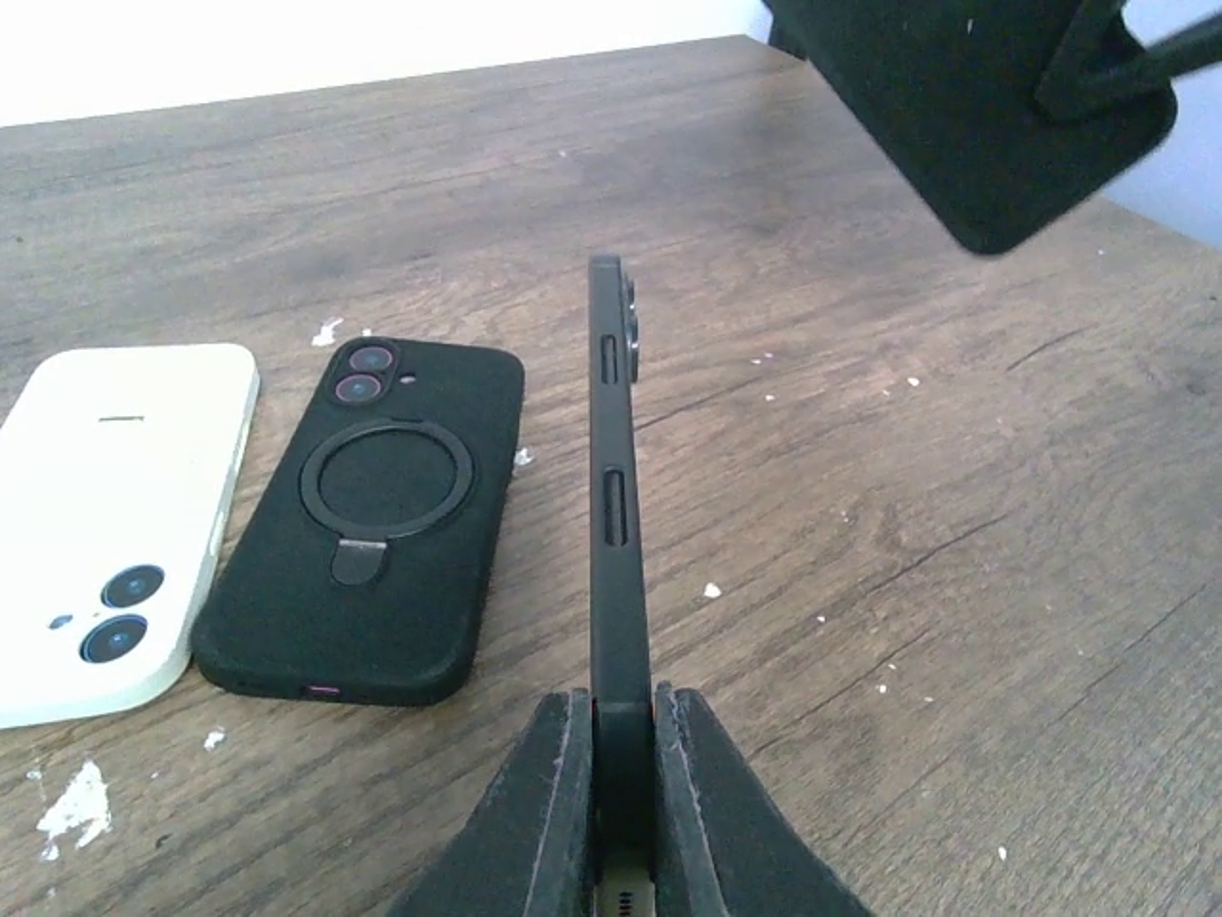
> In the real world, how wide is the ringed black case?
7.6 centimeters.
> depth of the phone
11.2 centimeters.
